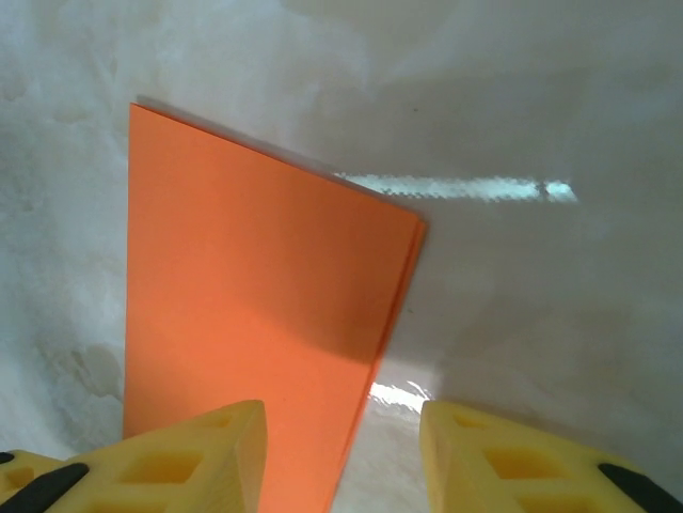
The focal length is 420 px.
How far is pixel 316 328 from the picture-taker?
0.11 m

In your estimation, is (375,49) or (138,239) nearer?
(375,49)

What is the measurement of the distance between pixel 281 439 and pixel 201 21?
11.8 cm

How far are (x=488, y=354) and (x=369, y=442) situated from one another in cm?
4.3

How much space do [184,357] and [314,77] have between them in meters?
0.10

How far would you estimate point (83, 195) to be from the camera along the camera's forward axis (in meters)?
0.15

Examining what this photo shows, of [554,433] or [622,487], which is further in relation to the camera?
[554,433]

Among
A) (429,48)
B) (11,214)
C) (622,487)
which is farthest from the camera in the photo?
(11,214)

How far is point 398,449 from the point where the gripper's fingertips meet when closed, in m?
0.02

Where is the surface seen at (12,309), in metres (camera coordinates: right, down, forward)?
(-0.169, 0.025, 0.213)

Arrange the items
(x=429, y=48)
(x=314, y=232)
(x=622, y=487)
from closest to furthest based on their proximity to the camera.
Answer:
(x=622, y=487) < (x=429, y=48) < (x=314, y=232)

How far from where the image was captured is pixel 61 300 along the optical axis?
0.597 feet

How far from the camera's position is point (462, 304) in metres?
0.09

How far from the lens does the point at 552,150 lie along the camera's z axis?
72 millimetres

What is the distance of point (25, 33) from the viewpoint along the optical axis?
0.479ft

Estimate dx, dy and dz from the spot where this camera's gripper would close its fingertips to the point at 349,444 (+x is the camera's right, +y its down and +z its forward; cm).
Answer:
(0.1, 1.4, 1.9)

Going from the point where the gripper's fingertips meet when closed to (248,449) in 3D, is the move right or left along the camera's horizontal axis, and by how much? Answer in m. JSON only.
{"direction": "left", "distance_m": 0.019}

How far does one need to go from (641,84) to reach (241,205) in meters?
0.09

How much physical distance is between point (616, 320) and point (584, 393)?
1.6 cm

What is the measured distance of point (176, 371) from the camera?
0.15m

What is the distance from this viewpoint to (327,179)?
97mm

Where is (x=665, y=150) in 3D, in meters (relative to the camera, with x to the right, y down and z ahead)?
(0.050, -0.017, 0.064)

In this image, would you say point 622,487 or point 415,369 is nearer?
point 622,487

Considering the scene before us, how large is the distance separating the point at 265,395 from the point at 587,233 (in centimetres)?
9.6

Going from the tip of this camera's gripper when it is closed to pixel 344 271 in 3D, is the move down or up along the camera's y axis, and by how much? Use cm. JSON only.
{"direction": "up", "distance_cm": 3.3}

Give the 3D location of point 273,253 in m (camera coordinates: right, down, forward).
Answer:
(-0.018, -0.002, 0.110)

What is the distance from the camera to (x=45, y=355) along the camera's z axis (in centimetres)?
20.5
